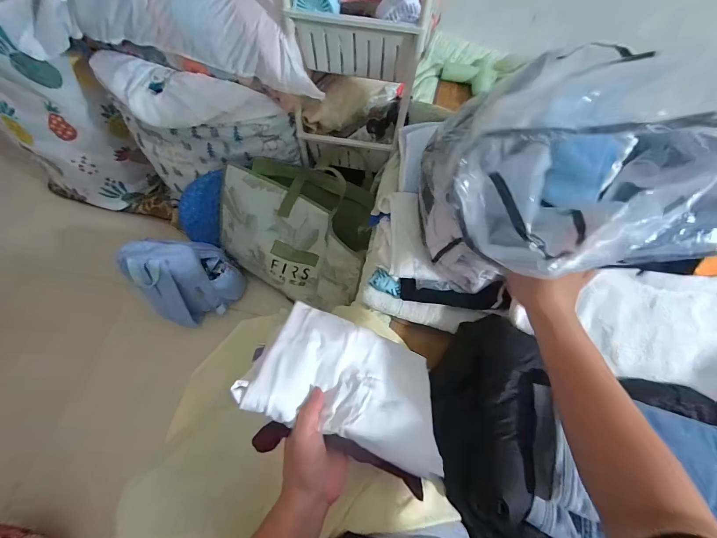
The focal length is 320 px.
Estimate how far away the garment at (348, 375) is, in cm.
40.8
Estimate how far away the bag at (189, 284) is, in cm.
93.7
